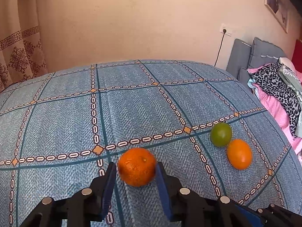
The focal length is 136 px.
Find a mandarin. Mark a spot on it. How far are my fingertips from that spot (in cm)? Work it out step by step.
Where the fingertips would meet: at (134, 167), depth ≈ 13.1 cm
Mandarin: at (137, 166), depth ≈ 11.9 cm
Ahead = object depth − fingertip depth = 11.9 − 13.1 = -1.2 cm
Right of the fingertips ≈ 0.2 cm
Down from the fingertips ≈ -0.4 cm
Distance = √(ahead² + right² + down²) = √((-1.2)² + 0.2² + (-0.4)²) = 1.3 cm
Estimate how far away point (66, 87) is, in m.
0.246
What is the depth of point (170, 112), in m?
0.206
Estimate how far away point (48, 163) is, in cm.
14.0
